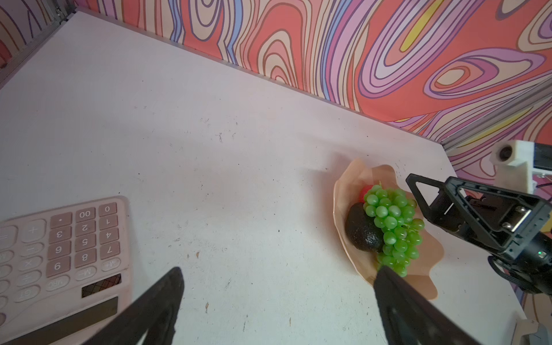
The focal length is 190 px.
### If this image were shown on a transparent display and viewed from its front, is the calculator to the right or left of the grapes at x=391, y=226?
left

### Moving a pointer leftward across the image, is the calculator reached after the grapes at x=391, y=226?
yes

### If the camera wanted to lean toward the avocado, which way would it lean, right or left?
right

